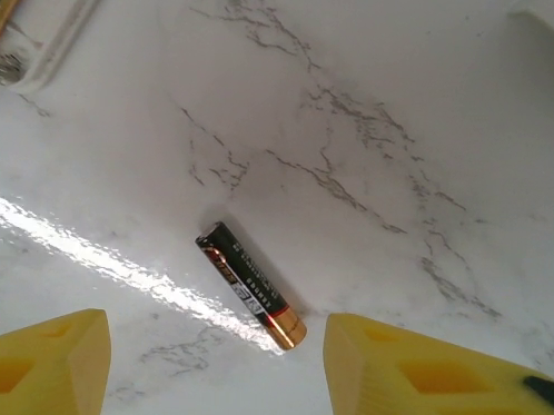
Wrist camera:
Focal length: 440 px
- remaining stroke from fingertips to the battery at <218, 243> (cm): 4
